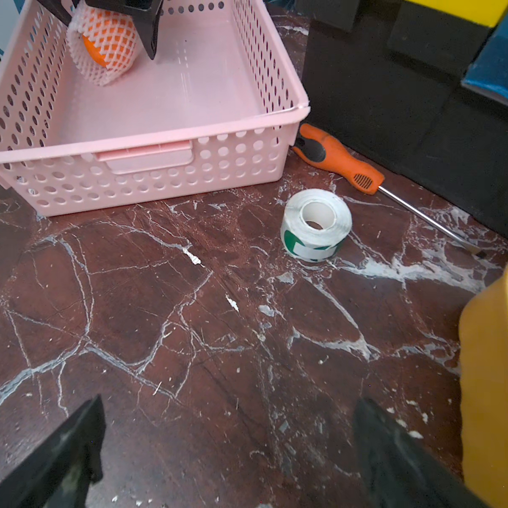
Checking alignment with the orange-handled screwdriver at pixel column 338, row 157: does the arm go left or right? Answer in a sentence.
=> To bring the tool in line with the orange-handled screwdriver at pixel column 338, row 157, nudge it right.
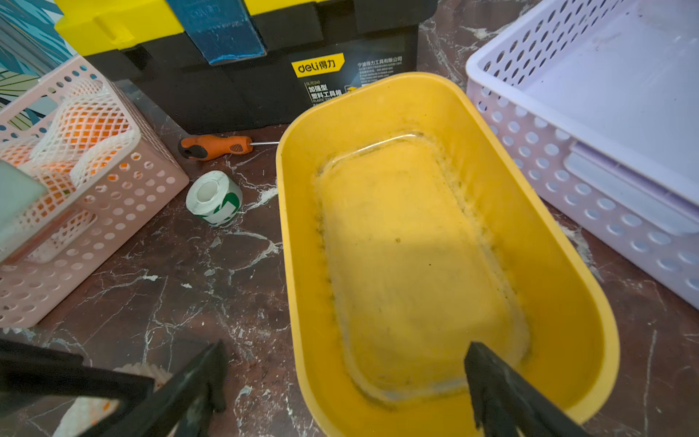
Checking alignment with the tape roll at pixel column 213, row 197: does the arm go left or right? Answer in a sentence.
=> To bring the tool in line with the tape roll at pixel column 213, row 197, nudge it left.
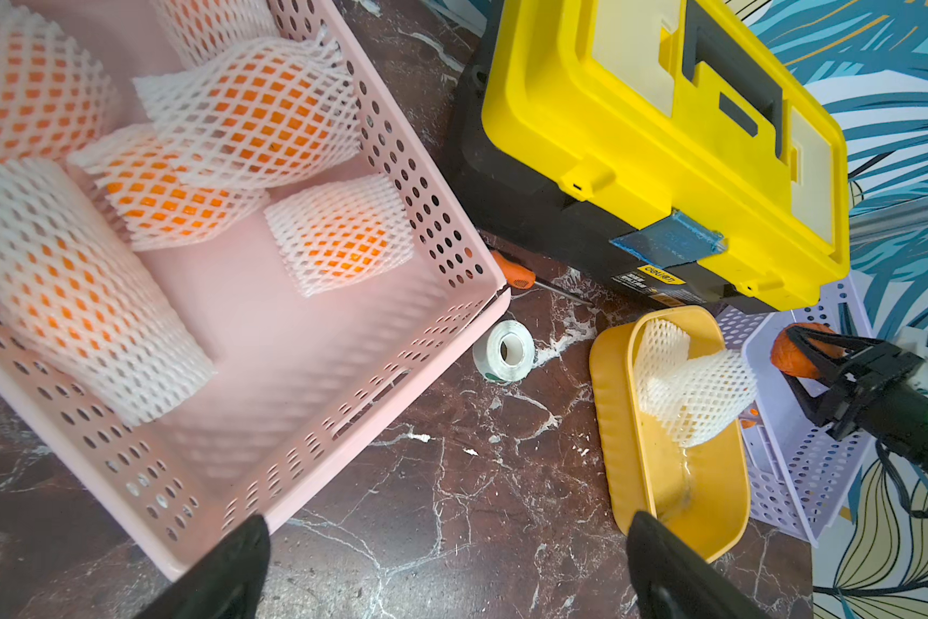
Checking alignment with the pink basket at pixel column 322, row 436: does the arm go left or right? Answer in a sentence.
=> To bring the tool in line with the pink basket at pixel column 322, row 436, nudge it left.
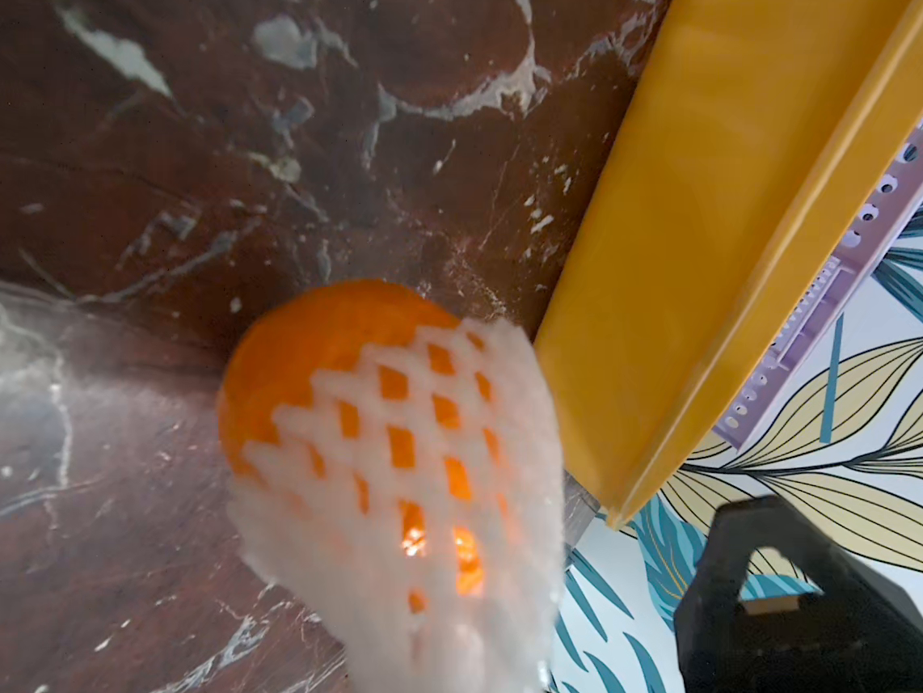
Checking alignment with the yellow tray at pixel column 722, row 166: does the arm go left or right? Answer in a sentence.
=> To bring the tool in line with the yellow tray at pixel column 722, row 166, nudge it right.
